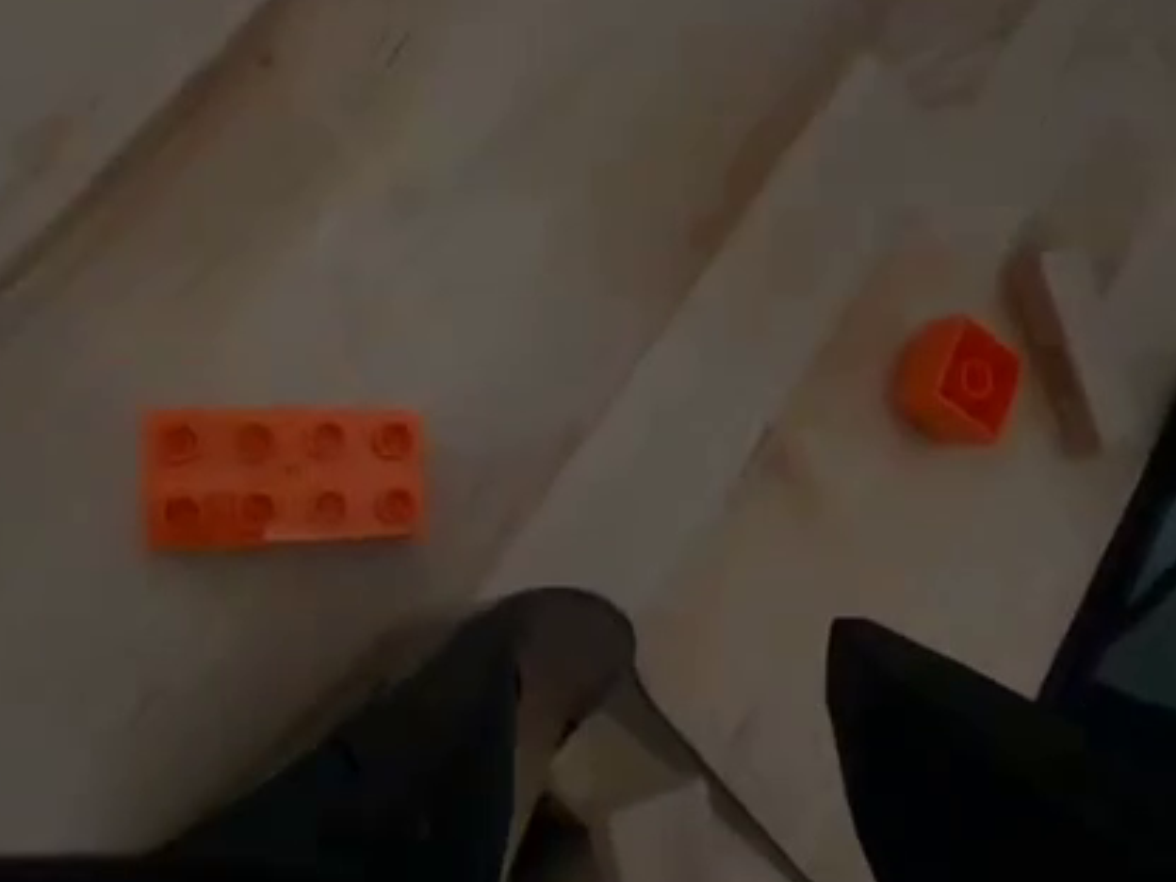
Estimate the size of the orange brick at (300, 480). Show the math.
Actual span ≈ 6.3 cm
Edges: (145, 480), (422, 480)
Span in the image = 422 − 145 = 277 px
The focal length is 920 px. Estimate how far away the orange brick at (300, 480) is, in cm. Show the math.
Depth = focal length × actual span / span in the image = 920 × 6.3 / 277 = 20.9 cm
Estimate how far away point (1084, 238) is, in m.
0.355
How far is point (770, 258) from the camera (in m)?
0.296
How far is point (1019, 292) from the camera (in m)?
0.339
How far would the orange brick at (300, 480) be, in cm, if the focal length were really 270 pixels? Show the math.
Depth = focal length × actual span / span in the image = 270 × 6.3 / 277 = 6.1 cm
